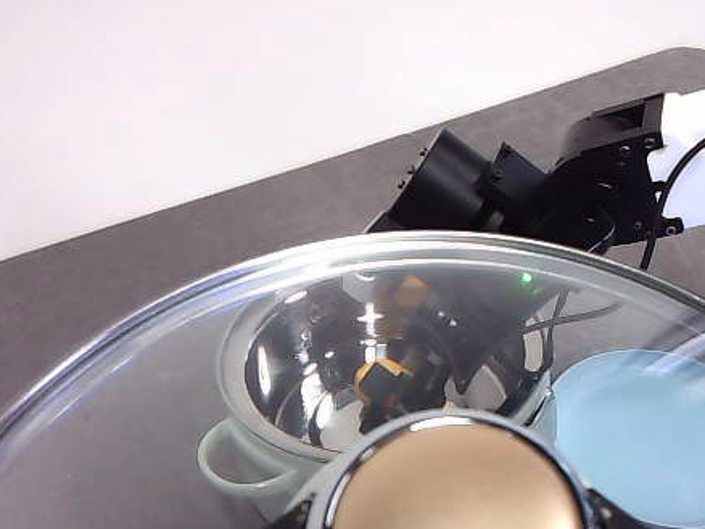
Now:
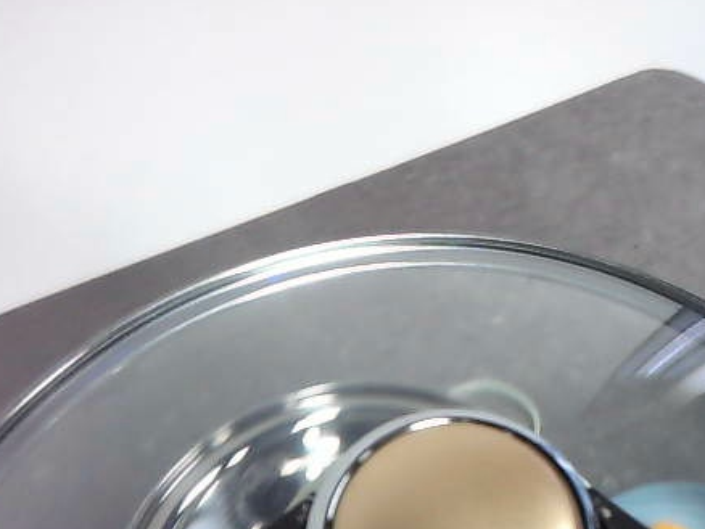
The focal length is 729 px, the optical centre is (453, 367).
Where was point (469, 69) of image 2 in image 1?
[507, 41]
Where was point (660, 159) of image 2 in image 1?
hidden
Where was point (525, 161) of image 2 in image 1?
[555, 122]
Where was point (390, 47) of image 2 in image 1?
[438, 19]
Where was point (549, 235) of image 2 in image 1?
hidden
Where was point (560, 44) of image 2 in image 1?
[591, 21]
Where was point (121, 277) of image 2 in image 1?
[211, 206]
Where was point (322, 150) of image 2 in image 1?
[379, 107]
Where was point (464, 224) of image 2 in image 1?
hidden
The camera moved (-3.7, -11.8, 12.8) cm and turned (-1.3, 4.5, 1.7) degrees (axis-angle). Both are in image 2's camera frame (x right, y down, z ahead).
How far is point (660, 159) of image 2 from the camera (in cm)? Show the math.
In image 1: hidden, so can't triangulate
Depth by eye ≈ 91.0 cm
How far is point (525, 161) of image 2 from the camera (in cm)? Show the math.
In image 1: (555, 122)
Lens distortion: small
Without the rotation = (555, 122) rotated by (1.3, -4.5, -1.7) degrees = (490, 103)
Disparity in y = 103 - 161 = -58 px
Pixels from centre = 103 - 367 = -264 px
Depth = (focal length * move down - pixels from centre * move ahead) / disparity = (729 * (-11.8) - (-264) * 12.8) / (-58) = (-8602.2 - (-3379.2)) / (-58) = -5223 / (-58) = 90.1 cm
